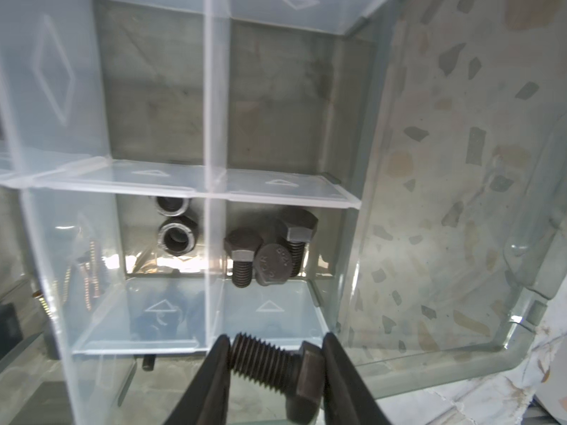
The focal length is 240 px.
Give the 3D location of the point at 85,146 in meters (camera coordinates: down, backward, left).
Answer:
(-0.029, -0.111, 0.094)

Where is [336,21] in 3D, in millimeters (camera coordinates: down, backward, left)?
(-89, -118, -26)

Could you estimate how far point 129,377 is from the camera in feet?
0.558

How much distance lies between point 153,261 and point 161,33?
0.407ft

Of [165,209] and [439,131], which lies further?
[439,131]

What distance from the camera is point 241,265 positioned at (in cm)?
14.7

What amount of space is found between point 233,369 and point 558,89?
0.245m

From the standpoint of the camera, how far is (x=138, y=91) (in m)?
0.126

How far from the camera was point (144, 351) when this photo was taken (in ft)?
0.364

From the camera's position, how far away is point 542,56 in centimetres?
15.2

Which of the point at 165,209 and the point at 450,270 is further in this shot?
the point at 450,270

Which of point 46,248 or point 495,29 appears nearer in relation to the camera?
point 46,248

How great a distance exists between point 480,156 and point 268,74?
0.151 m

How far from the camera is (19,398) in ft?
0.480

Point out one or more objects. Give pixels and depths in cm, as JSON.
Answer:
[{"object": "black bolt", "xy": [261, 362], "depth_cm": 8.4}]

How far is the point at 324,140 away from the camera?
14.9 centimetres

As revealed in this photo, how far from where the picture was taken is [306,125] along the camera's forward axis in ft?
0.474

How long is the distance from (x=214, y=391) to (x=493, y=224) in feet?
0.720
